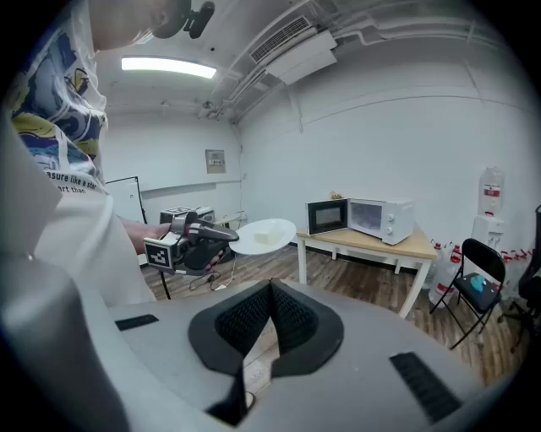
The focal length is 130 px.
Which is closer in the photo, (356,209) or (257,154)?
(356,209)

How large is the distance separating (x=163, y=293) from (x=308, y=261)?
2126 mm

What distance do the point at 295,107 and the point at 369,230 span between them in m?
2.20

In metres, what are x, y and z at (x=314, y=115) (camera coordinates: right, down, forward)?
(0.668, -1.559, 1.586)

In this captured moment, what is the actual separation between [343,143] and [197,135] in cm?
294.1

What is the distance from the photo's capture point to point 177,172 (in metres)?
2.26

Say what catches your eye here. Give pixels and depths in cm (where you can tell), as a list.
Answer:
- microwave (372, 218): 71.2 cm
- plate (275, 227)

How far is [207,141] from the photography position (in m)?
2.57

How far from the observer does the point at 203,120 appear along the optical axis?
240.1cm

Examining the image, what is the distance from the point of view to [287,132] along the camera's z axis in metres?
1.99

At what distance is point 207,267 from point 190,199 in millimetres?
2826

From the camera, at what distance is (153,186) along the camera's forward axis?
1.98 metres

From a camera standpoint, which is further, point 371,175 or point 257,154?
point 257,154

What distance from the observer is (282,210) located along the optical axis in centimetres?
238.7

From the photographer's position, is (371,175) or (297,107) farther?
(297,107)

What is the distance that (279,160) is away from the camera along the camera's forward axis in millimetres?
2251

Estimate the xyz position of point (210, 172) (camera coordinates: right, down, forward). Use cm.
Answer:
(-139.4, -103.7, 271.6)

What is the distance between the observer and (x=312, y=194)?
1.89m
